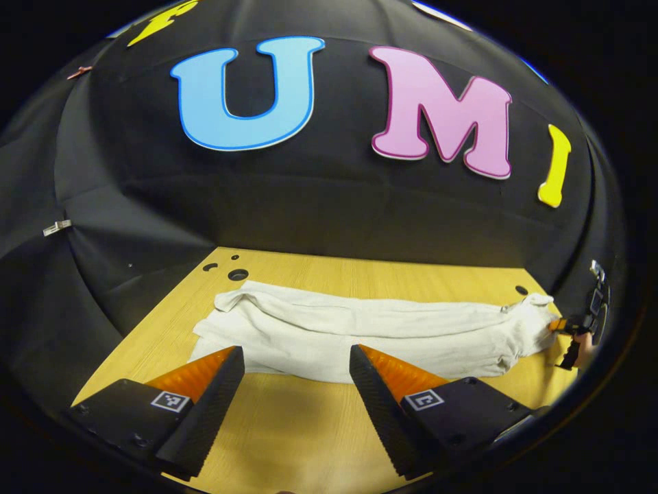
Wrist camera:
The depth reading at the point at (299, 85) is 0.298 m.
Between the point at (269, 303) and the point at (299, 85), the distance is 0.464 m.
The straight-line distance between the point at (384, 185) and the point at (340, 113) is 0.190 m.
